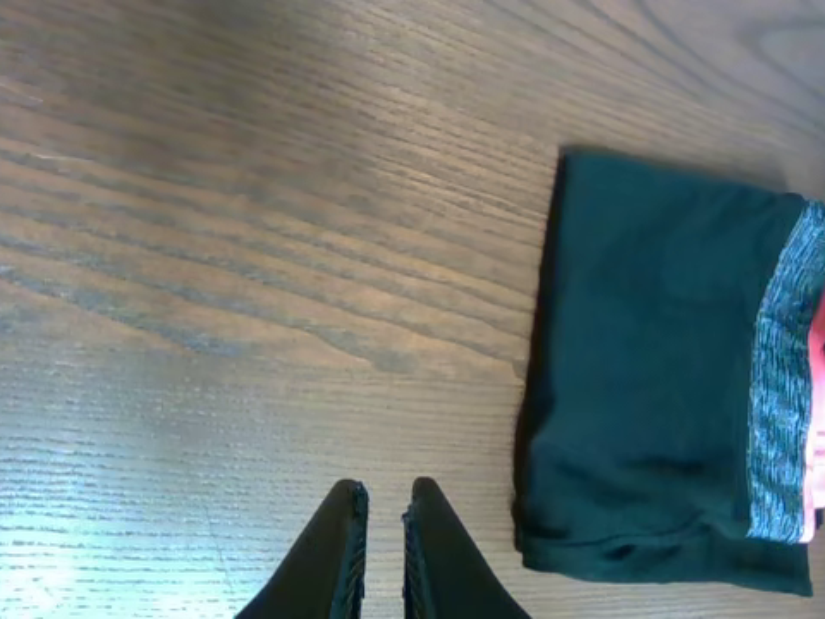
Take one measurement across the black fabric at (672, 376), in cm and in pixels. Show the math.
Physical span ≈ 24.8 cm
Edge pixels: (659, 581), (686, 173)
Apparent span = √((686 − 659)² + (581 − 173)²) = 409 px
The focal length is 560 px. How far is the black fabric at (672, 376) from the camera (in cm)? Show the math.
Distance from the camera = focal length × physical span ÷ apparent span = 560 × 24.8 ÷ 409 = 34.0 cm
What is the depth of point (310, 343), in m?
0.25
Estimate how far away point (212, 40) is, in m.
0.24
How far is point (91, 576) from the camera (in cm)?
22.0
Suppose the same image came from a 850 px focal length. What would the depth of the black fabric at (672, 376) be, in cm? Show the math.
Distance from the camera = focal length × physical span ÷ apparent span = 850 × 24.8 ÷ 409 = 51.5 cm
